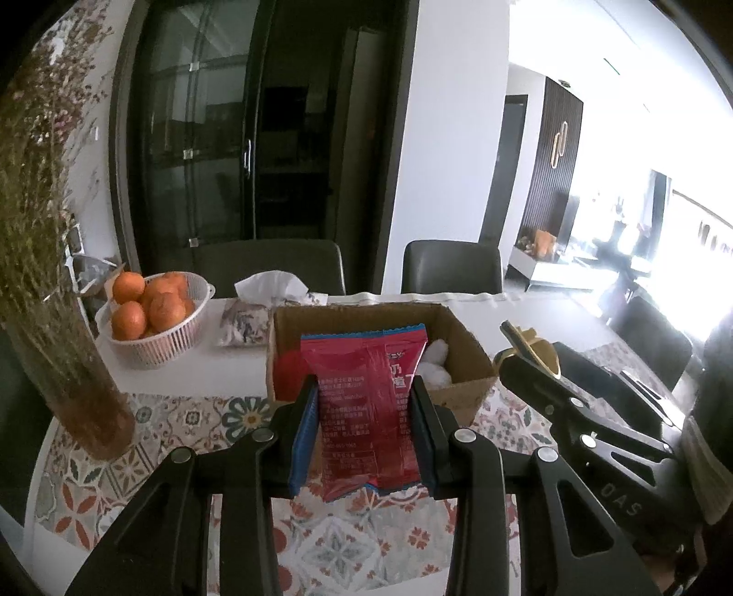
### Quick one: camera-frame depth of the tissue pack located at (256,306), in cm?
I'd estimate 48.3cm.

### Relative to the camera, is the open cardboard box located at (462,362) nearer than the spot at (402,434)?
nope

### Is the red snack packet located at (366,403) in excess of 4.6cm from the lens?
yep

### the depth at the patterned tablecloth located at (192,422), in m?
Around 0.330m.

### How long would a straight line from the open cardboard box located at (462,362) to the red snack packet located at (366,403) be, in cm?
Approximately 26.5cm.

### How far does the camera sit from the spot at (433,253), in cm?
I'd estimate 76.5cm.

